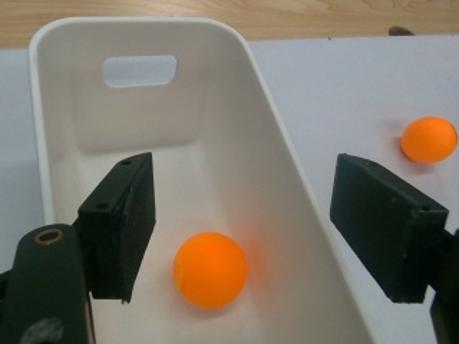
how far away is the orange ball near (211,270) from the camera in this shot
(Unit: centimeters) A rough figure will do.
about 17 centimeters
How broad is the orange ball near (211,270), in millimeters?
about 40 millimeters
